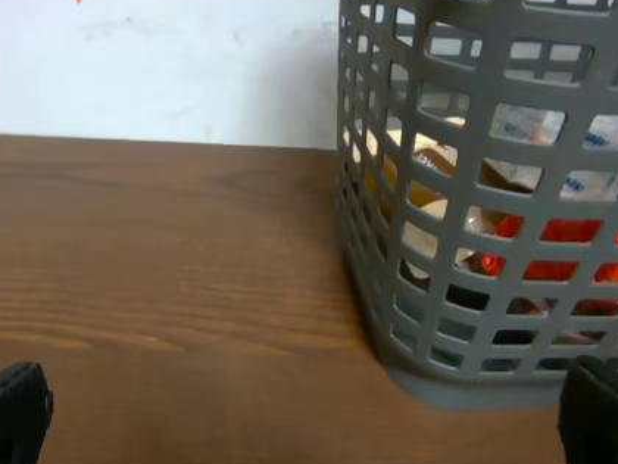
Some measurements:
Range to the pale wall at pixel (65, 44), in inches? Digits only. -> 20.8
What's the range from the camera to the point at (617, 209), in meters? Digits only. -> 0.201
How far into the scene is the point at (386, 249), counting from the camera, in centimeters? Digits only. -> 27.8
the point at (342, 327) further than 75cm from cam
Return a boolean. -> False
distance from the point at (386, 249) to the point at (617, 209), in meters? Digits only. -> 0.113
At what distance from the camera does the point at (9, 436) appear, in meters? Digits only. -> 0.080
